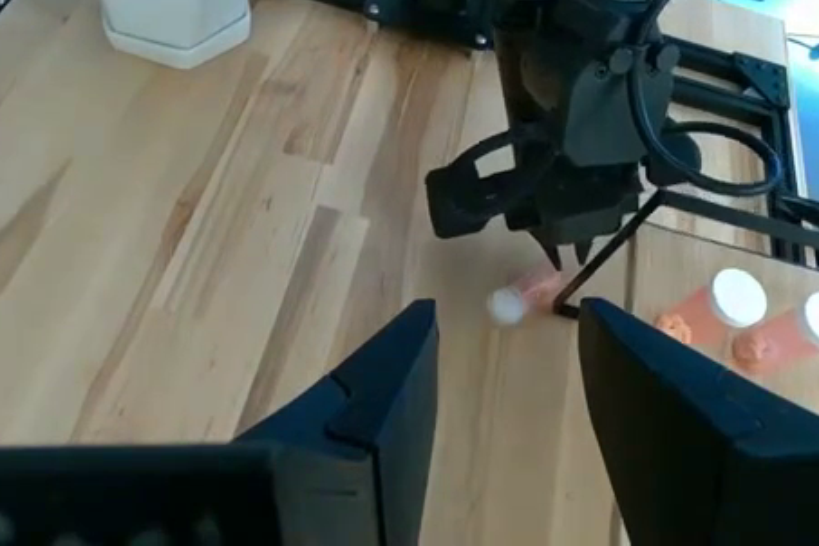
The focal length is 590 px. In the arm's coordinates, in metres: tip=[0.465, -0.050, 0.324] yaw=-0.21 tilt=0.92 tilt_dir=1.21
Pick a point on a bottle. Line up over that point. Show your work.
Bottle: at (527, 297)
Going straight down, the gripper lands at: (380, 500)
Offset right in the image ≈ 0.108 m
Offset up in the image ≈ 0.153 m
Image right, in the arm's axes = (cos(yaw), sin(yaw)) = (cos(-0.21), sin(-0.21)) = (0.978, -0.208)
Image up, in the arm's axes = (-sin(yaw), cos(yaw)) = (0.208, 0.978)
Move = offset right × image right + offset up × image up = 0.108 × (0.978, -0.208) + 0.153 × (0.208, 0.978) = (0.137, 0.127) m
Goal = tip + move = (0.465, -0.050) + (0.137, 0.127) = (0.602, 0.077) m
Length of the move = √(0.137² + 0.127²) = 0.187 m
Lined up to begin with (within 0.02 m)? 0.187 ≥ 0.02, so no
